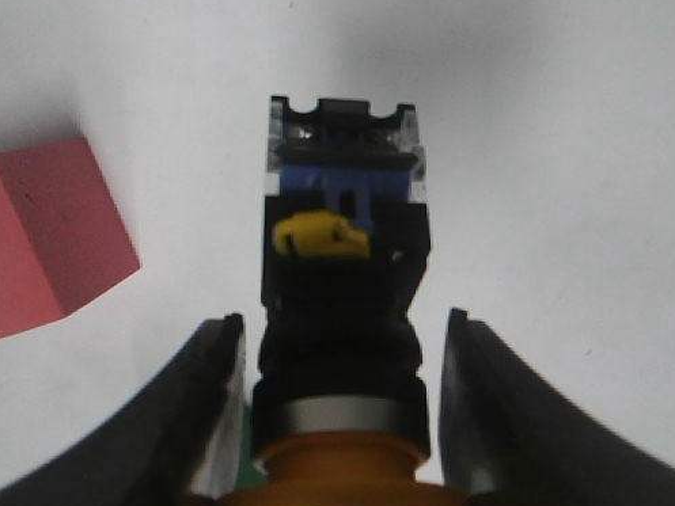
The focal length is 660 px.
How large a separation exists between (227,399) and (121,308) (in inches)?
7.86

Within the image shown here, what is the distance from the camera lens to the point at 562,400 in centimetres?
9.0

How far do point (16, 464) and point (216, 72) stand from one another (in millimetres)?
210

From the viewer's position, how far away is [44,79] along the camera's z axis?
268 millimetres

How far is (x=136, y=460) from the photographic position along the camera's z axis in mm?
74

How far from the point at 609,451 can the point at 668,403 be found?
0.211 metres

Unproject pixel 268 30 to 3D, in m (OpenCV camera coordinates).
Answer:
(-0.026, -0.084, 0.248)

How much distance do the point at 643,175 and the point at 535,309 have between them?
63 millimetres

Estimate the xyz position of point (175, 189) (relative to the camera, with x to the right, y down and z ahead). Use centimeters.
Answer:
(-6.6, -2.6, 27.2)

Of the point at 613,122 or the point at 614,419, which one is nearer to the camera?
the point at 613,122

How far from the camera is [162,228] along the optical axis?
0.911 feet

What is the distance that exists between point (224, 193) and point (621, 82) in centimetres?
15.4

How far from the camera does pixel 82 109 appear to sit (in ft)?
0.883

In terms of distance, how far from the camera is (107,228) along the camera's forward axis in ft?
0.878

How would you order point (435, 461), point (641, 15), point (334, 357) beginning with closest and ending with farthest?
point (334, 357) < point (641, 15) < point (435, 461)

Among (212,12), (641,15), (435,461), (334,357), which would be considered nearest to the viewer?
(334,357)

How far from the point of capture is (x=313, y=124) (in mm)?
128

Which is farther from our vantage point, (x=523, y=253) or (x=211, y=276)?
(x=211, y=276)

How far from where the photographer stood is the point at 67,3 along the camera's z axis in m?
0.259

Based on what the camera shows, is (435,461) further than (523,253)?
Yes

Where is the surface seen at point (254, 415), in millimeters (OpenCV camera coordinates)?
(-13, 25, 105)

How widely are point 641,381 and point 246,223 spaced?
0.544 feet

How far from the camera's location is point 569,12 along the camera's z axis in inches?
8.97
